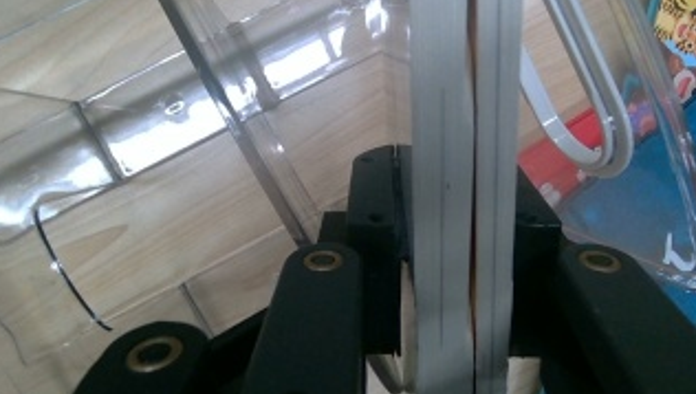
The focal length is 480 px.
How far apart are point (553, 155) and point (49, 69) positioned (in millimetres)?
242

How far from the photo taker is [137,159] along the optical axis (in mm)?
235

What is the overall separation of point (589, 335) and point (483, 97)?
0.116 ft

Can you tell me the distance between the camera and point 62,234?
9.40 inches

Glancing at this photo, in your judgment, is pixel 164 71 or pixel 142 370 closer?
pixel 142 370

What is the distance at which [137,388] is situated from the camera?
0.186 ft

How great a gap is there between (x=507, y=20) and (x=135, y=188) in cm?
21.2

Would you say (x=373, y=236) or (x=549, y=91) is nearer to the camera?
(x=373, y=236)

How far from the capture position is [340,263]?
7.6 cm

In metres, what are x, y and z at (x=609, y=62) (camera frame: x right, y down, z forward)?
(0.057, -0.030, 0.100)

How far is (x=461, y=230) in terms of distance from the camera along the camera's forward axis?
70mm

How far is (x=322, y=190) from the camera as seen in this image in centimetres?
23.9

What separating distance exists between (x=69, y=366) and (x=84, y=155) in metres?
0.105

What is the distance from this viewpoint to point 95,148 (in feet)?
0.766

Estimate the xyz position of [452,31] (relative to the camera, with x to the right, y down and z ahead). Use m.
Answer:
(0.015, -0.023, 0.065)

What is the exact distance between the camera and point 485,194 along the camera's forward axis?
0.229ft

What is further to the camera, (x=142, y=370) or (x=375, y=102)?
(x=375, y=102)
